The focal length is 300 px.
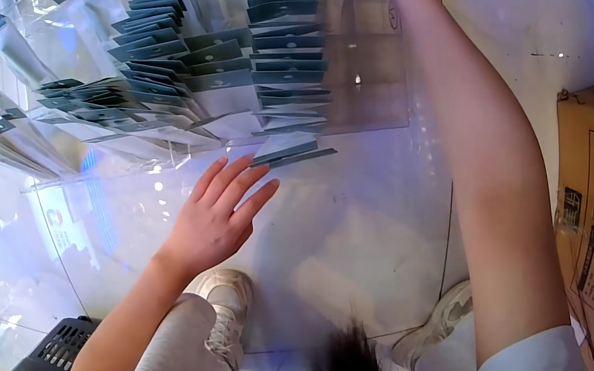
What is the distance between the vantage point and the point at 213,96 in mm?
301

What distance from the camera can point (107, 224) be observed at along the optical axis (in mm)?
2504

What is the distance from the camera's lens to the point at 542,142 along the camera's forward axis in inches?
18.13

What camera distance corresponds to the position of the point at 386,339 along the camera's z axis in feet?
1.90

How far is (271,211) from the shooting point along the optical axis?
1.552 feet

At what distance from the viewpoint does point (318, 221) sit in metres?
0.48

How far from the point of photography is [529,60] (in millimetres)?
403

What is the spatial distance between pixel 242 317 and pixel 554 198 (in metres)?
0.70

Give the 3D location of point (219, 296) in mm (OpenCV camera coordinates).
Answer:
(-130, 186, 474)

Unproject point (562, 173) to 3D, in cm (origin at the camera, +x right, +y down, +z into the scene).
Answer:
(57.0, -2.0, 46.4)

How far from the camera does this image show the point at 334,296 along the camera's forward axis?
1.727 ft

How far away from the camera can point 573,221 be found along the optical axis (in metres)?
0.45

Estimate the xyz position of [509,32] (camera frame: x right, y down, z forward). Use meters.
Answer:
(0.381, -0.270, 0.389)
